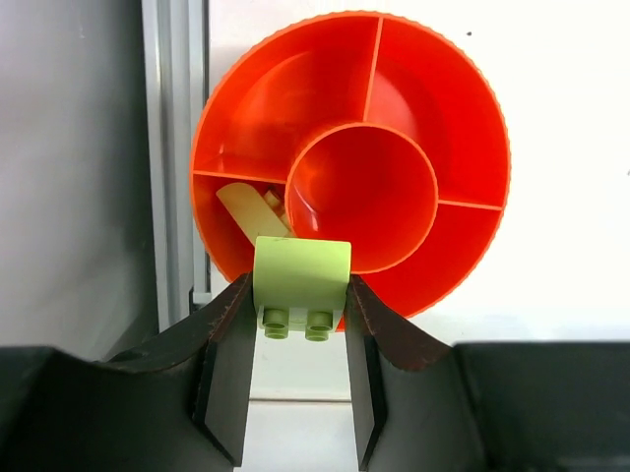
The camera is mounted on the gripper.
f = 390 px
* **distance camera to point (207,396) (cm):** 8
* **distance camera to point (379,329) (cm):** 9
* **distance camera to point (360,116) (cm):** 17
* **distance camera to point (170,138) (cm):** 30
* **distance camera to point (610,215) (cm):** 29
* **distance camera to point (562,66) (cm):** 25
